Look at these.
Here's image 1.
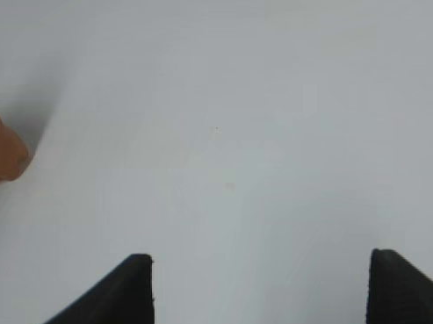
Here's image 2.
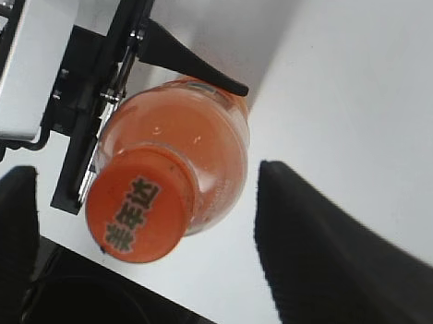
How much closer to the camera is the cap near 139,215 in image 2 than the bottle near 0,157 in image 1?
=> 10.9 inches
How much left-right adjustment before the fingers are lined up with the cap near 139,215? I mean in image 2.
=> left: 0.1 inches
